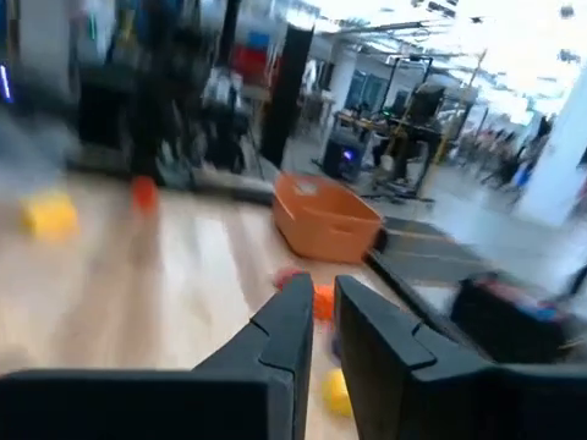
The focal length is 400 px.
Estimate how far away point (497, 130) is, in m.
4.688
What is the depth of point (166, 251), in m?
0.510
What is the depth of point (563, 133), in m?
4.192
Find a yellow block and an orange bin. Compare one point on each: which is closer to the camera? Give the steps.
Yellow block: pixel (47, 209), depth ~ 47.2 cm
Orange bin: pixel (327, 221), depth ~ 57.2 cm
Compare the depths: 47.2 < 57.2
Answer: yellow block
